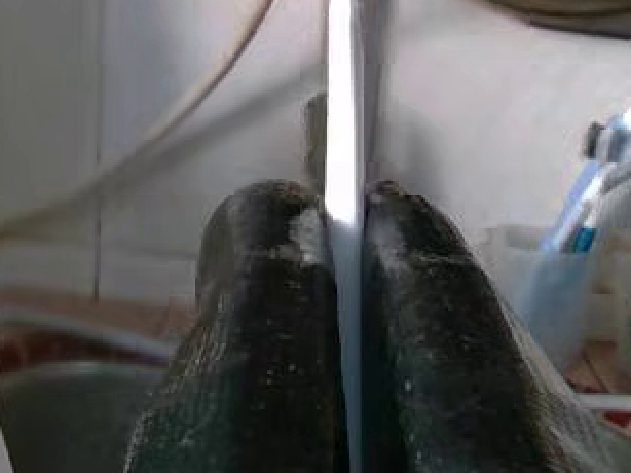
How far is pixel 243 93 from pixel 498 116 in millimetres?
169

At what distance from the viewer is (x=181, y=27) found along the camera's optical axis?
1.775 ft

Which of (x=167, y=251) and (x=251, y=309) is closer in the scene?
(x=251, y=309)

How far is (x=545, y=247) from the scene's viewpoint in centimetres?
50.2

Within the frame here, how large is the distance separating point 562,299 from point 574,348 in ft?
0.11

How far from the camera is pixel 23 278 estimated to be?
1.922 feet

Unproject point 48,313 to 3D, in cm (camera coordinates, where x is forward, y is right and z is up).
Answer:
(55.1, -17.9, -5.1)

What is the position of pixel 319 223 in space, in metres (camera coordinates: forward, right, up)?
(0.086, 0.000, 0.001)

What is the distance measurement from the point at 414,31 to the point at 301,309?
49.0cm

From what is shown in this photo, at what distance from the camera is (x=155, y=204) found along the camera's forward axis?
1.871 ft

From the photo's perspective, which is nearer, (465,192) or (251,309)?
(251,309)

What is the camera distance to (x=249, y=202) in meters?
0.09

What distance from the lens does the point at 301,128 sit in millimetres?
552

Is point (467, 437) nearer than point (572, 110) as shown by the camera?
Yes

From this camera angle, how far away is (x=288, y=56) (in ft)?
1.77

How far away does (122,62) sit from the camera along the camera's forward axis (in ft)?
1.80

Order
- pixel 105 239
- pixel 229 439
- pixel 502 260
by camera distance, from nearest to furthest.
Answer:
1. pixel 229 439
2. pixel 502 260
3. pixel 105 239

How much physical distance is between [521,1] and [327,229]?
1.453 feet

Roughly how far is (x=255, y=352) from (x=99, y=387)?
469mm

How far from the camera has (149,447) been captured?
2.47 inches

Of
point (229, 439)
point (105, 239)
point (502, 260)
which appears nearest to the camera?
point (229, 439)

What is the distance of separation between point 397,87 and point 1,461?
479 millimetres

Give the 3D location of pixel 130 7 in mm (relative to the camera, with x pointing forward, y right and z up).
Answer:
(540, -124, 154)
